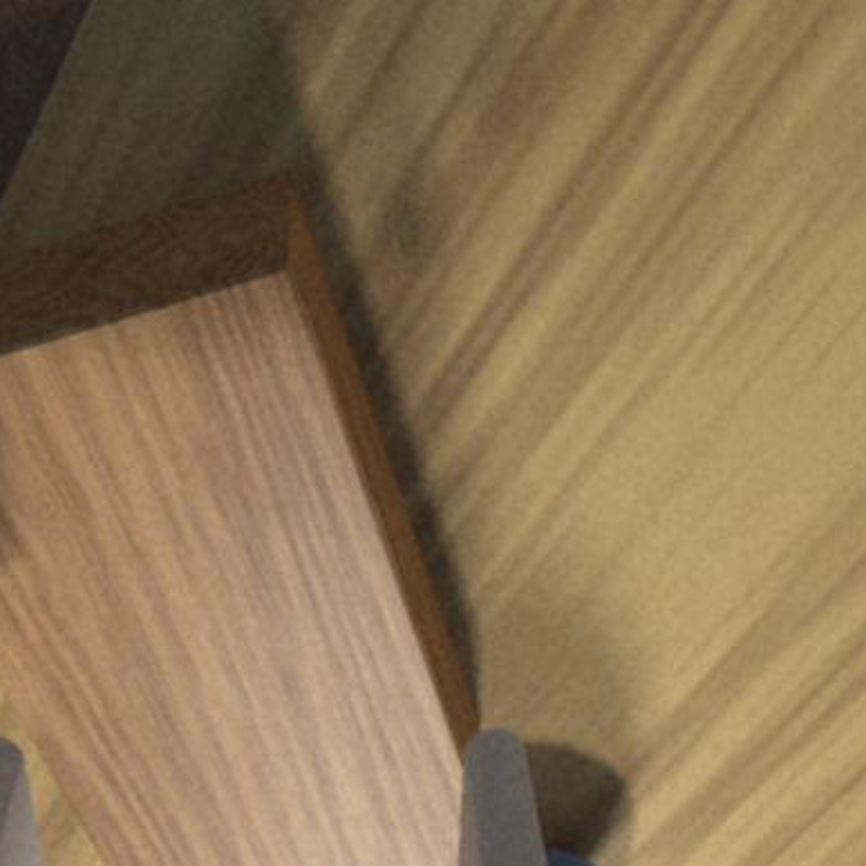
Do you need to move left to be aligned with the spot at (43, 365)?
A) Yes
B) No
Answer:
A)
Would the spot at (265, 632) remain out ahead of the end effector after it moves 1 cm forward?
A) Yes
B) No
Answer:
A)
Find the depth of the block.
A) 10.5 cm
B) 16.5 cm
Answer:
B)
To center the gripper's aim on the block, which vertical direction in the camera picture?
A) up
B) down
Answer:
A)
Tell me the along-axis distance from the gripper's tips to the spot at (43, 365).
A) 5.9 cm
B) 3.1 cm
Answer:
B)
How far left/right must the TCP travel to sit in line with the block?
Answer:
Left by 0.9 cm
